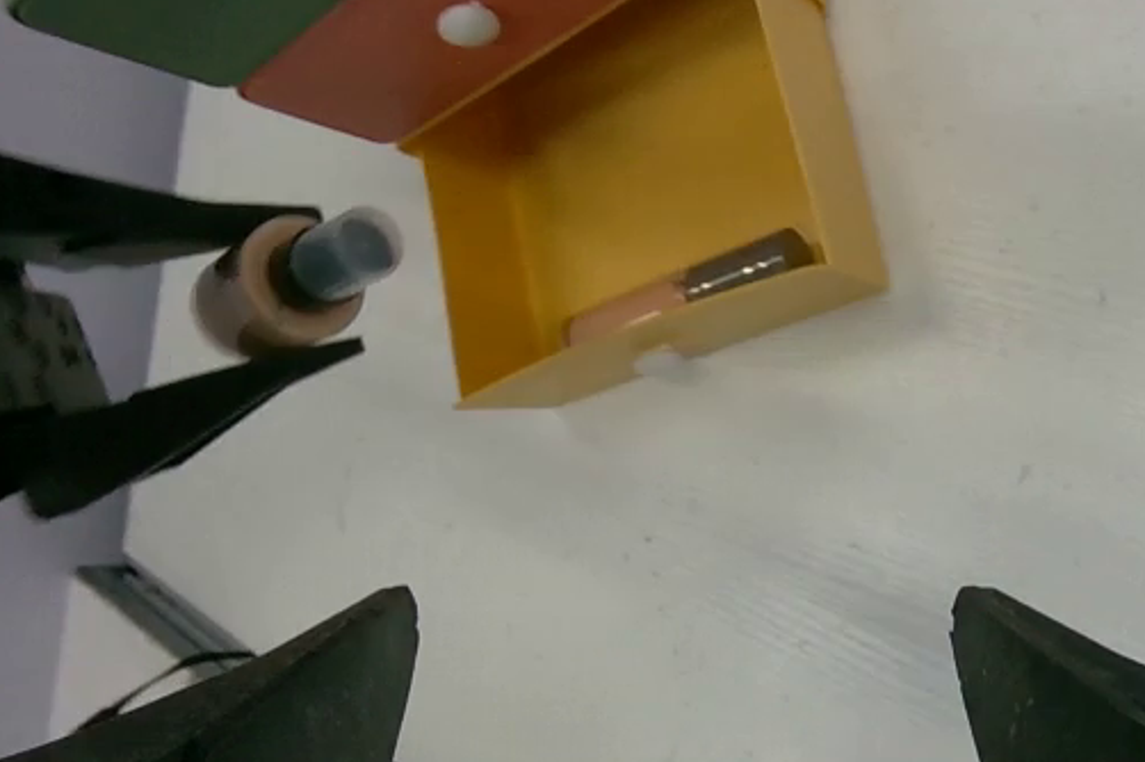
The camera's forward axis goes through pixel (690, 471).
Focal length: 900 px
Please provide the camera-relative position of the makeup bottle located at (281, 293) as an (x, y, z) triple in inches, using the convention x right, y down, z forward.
(-4.6, -2.0, 10.1)
